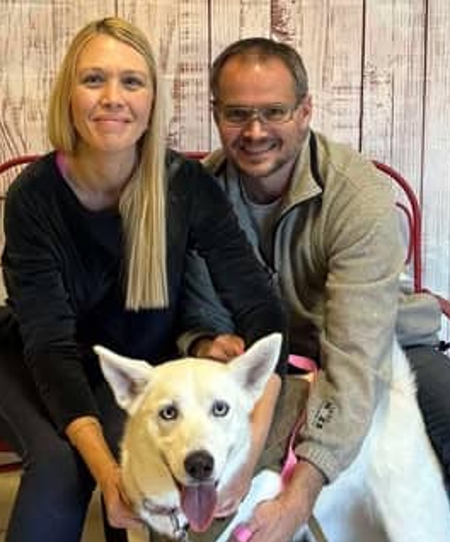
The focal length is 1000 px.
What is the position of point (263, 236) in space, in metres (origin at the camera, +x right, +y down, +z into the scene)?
(0.08, -0.07, 2.11)

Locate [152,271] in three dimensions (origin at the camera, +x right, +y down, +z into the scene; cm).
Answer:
(-14, 0, 194)

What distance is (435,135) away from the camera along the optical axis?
276 cm

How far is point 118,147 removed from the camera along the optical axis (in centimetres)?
188

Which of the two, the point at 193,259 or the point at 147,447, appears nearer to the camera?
the point at 147,447

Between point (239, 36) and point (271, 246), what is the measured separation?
0.85m

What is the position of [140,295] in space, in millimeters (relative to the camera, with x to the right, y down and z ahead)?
(-164, 48, 1946)

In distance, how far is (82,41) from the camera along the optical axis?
1885 millimetres

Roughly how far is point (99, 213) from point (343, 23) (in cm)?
108

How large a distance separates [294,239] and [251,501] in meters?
0.58

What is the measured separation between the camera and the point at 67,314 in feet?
6.33

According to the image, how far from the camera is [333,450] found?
5.90 ft

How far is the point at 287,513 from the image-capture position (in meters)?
1.75

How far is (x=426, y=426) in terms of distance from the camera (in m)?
2.04

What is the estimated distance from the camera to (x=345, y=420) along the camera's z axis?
5.95ft

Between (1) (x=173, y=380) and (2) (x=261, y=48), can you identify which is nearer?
(1) (x=173, y=380)

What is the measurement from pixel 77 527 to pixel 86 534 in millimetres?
956

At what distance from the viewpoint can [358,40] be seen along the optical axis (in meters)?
2.71

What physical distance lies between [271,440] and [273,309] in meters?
0.26

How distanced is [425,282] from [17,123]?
1.22m

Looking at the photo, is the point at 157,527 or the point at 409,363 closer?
the point at 157,527
